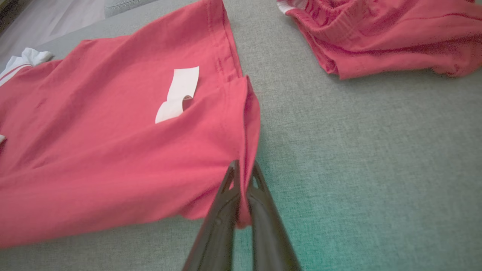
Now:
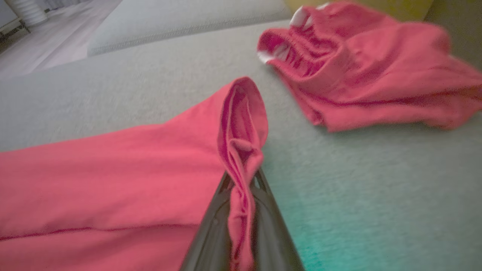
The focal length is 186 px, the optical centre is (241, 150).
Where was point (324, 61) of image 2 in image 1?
[341, 9]
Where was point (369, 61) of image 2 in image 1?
[385, 9]
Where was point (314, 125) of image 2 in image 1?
[328, 74]
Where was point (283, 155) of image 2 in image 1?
[298, 101]
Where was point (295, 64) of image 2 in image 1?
[314, 13]
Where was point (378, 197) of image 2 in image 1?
[377, 134]
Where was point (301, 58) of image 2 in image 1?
[320, 7]
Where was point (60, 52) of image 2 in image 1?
[72, 14]
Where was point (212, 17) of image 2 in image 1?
out of view
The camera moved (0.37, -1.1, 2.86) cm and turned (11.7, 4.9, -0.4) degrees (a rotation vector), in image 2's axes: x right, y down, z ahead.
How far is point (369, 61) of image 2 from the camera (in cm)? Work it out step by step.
Same point in image 1: (385, 9)
Lens distortion: too large to triangulate
Estimated depth: about 13.3 cm
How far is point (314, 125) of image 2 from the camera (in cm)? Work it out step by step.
Same point in image 1: (328, 74)
Lens distortion: small
Corrected for the turn = (328, 74) rotated by (-11.7, -4.9, 0.4) degrees = (305, 118)
Disparity in x = 305 - 314 = -9 px, too small to triangulate
Estimated depth: about 14.2 cm
